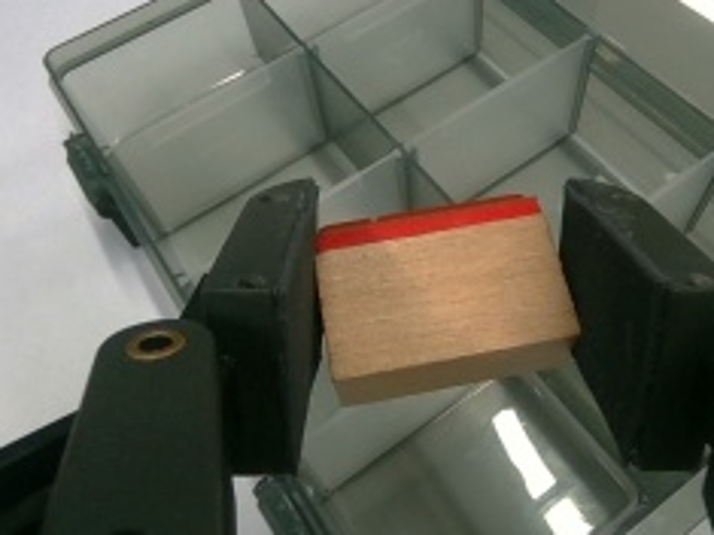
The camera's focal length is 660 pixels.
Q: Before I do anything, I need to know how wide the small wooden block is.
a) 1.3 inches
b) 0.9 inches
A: a)
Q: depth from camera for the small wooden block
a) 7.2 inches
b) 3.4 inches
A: b)
